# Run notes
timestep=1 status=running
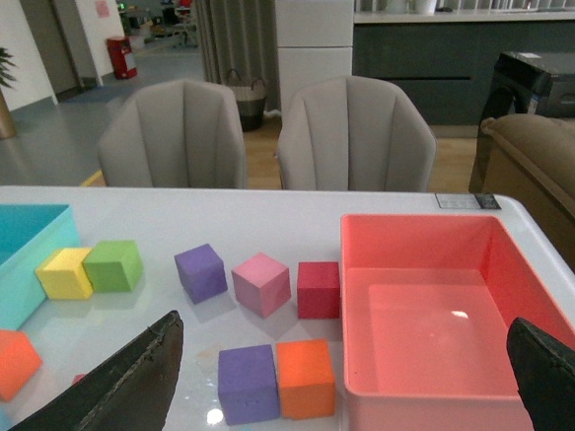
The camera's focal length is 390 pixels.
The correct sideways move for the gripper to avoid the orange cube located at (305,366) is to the right.
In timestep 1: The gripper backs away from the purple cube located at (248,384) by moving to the right.
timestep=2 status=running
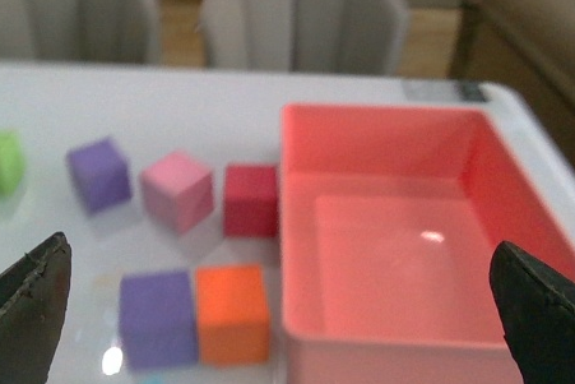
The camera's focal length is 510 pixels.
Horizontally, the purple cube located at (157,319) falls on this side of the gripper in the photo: left
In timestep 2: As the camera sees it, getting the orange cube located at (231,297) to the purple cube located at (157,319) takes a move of 2 inches to the left, 1 inch down and 0 inches back.
